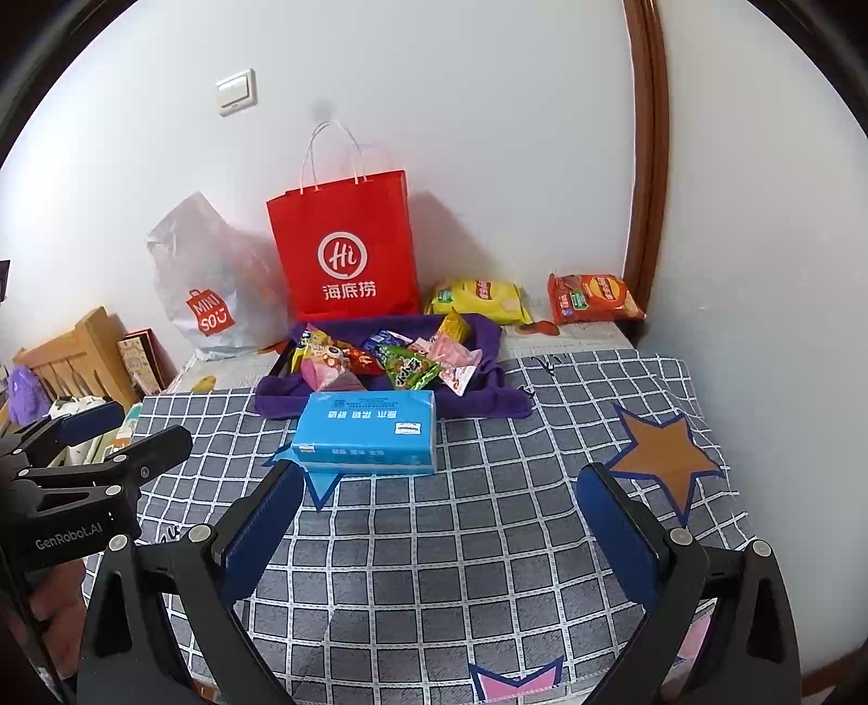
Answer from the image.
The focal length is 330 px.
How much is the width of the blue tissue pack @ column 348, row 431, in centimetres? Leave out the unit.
9.4
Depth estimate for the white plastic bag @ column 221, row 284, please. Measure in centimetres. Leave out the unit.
46.8
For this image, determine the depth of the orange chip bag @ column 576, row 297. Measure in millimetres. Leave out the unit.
592
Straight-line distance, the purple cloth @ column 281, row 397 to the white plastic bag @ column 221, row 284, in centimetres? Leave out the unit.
24.7
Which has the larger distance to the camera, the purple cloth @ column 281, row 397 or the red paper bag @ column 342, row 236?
red paper bag
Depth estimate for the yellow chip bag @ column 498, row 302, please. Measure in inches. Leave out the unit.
23.2
